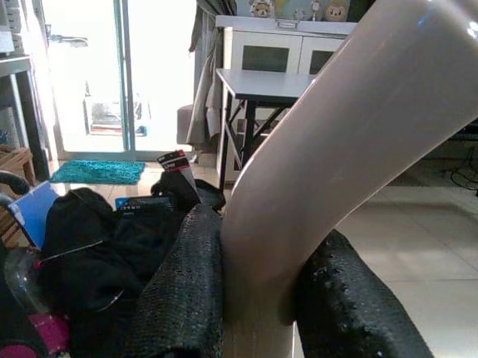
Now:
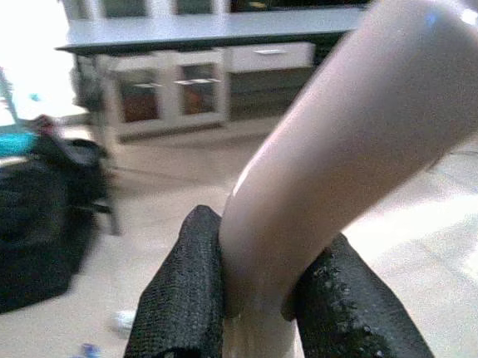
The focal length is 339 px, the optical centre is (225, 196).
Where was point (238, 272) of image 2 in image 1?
on the gripper
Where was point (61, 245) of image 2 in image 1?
hidden
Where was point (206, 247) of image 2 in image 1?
on the gripper
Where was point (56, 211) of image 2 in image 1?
hidden
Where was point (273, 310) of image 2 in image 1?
on the gripper
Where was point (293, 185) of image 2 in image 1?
moved
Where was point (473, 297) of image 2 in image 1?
out of view
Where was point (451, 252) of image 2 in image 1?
out of view
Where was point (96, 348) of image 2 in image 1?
out of view
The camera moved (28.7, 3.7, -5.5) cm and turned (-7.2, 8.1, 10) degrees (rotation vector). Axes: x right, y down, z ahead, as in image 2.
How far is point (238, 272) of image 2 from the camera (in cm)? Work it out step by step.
Same point in image 1: it moves with the camera, so can't triangulate
Depth ≈ 7.1 cm
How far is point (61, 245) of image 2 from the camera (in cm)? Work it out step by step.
Same point in image 1: hidden, so can't triangulate
Depth ≈ 92.9 cm
